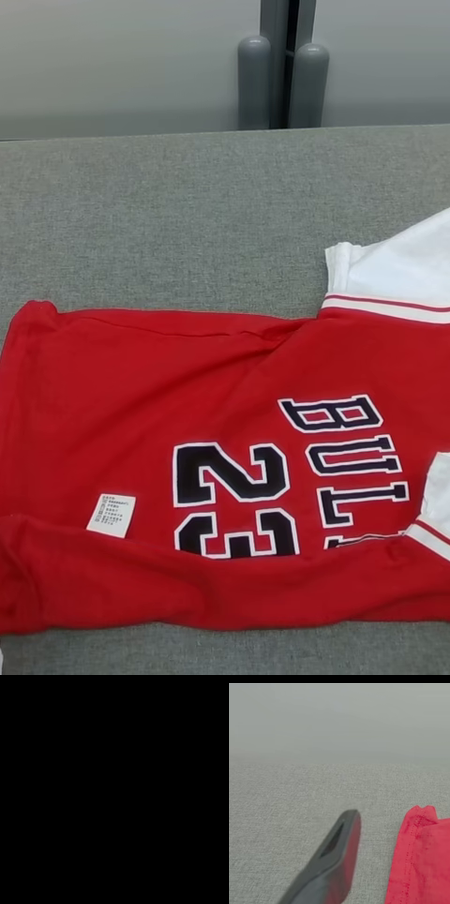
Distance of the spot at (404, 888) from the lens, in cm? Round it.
About 21 centimetres

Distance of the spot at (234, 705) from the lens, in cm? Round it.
About 78 centimetres

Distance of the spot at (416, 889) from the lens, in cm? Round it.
About 21 centimetres

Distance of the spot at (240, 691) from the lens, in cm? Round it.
About 76 centimetres

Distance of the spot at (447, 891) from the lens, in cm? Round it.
About 20 centimetres

